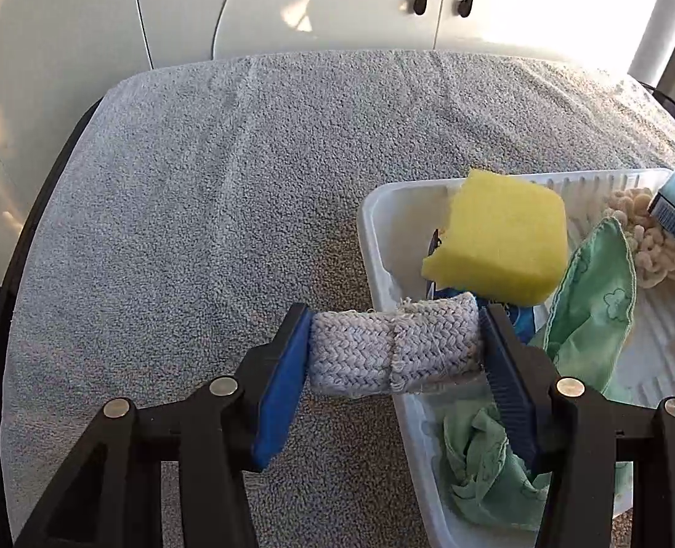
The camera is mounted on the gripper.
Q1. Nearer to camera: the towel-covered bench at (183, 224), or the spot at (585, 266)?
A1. the spot at (585, 266)

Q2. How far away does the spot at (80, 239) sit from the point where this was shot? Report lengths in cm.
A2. 22.1 cm

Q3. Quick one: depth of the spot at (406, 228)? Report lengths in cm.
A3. 20.9 cm

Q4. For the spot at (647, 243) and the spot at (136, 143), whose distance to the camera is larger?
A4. the spot at (136, 143)

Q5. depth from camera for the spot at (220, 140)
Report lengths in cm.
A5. 27.1 cm

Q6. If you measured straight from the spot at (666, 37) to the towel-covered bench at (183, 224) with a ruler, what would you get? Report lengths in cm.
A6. 76.0 cm

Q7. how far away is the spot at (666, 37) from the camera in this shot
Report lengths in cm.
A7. 36.7 cm

